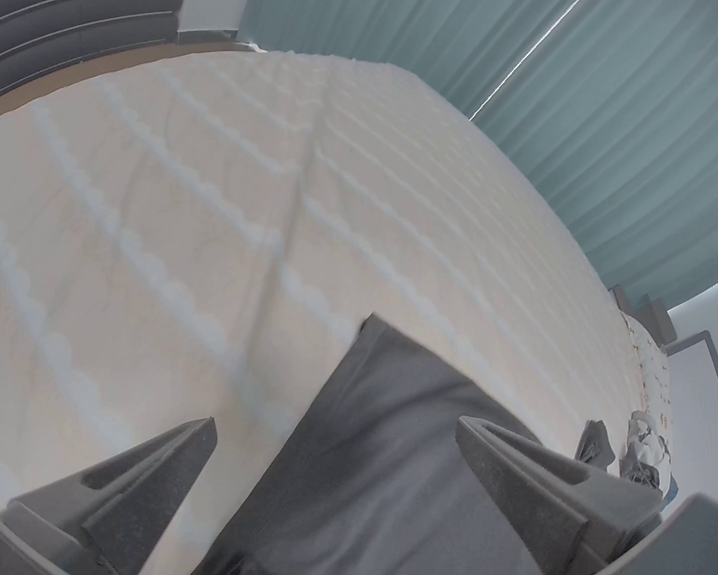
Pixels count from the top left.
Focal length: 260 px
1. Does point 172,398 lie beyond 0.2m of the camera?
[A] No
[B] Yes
[A] No
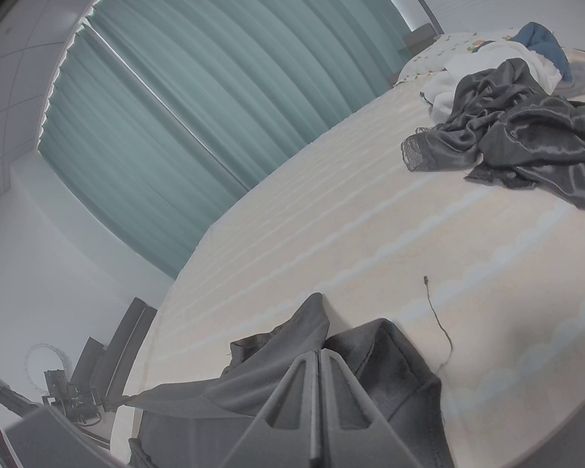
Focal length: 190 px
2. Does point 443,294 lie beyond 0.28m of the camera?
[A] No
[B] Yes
[A] No
